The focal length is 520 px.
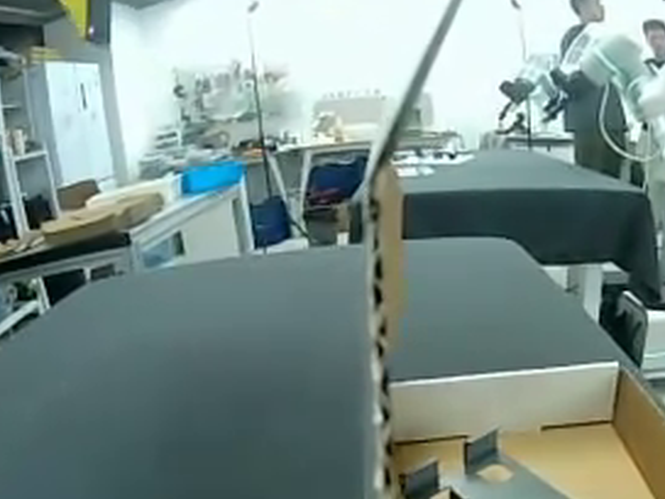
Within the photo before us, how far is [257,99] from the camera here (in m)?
4.453

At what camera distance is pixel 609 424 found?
27.2 centimetres

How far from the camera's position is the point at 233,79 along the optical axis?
4.755m

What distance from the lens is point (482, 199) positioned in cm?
115.2

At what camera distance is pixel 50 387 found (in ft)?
1.427

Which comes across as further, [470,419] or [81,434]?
[81,434]

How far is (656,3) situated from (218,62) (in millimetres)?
4262

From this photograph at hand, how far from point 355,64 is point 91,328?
440.7cm

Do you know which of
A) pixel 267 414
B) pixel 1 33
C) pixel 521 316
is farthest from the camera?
pixel 1 33

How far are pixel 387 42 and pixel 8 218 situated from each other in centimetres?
340.3

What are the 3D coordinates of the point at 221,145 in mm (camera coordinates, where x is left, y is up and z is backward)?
(1071, 1041, -4886)

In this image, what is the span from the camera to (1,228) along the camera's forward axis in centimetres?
301.1

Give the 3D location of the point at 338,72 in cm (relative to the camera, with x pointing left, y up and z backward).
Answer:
(-3.3, 166.7, -461.1)

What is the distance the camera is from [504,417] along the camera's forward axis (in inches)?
11.03

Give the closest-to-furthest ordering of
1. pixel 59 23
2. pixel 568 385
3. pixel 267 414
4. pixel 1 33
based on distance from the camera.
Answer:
pixel 568 385 < pixel 267 414 < pixel 1 33 < pixel 59 23

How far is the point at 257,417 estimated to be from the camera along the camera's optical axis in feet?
1.112

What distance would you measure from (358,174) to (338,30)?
143.5 cm

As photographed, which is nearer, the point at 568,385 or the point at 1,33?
the point at 568,385

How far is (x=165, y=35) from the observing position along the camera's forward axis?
466.4cm

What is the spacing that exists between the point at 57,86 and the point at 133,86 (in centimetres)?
110.1

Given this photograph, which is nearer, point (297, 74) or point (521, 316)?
point (521, 316)

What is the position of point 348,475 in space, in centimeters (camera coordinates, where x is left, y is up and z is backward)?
(-0.8, -12.5, -26.6)

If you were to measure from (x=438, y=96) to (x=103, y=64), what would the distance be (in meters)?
3.020
